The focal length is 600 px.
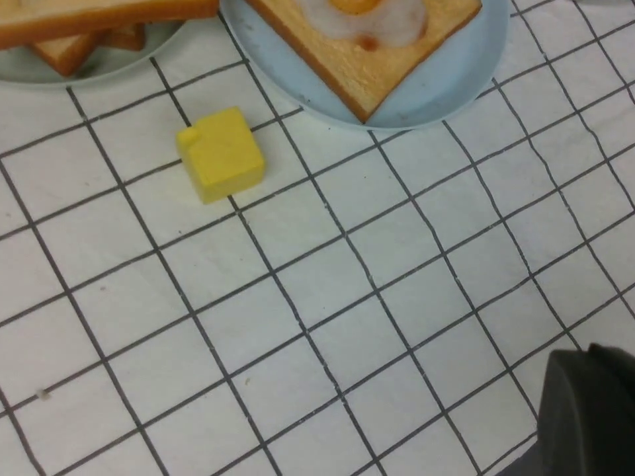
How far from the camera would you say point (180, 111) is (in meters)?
0.351

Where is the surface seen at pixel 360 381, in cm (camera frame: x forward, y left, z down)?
(33.7, -2.5, 8.2)

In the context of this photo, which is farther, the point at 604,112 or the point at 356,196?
the point at 604,112

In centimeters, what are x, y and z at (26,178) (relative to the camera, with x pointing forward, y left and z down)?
(32.8, 15.3, -3.1)

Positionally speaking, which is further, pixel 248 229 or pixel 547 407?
pixel 248 229

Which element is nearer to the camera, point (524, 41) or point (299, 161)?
point (299, 161)

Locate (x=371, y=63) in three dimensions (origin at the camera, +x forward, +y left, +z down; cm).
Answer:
(36.1, -3.3, -10.6)

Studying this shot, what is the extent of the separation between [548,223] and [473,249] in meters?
0.058

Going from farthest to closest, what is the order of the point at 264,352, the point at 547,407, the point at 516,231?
the point at 516,231, the point at 264,352, the point at 547,407

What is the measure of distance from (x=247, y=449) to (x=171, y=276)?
0.332 ft

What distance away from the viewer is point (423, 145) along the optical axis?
0.377 m

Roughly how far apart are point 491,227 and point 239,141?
168 millimetres

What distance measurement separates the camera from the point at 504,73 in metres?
0.402

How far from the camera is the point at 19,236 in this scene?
320mm

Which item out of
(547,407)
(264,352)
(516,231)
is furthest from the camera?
(516,231)

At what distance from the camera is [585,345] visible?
1.214 ft

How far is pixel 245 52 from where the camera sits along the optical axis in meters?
0.348

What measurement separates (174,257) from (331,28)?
16.2cm

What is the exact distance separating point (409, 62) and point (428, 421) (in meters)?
0.216

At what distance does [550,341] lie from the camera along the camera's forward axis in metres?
0.366

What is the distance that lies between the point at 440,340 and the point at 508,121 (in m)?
0.155

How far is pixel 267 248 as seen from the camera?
0.343 metres

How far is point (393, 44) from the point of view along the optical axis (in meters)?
0.367
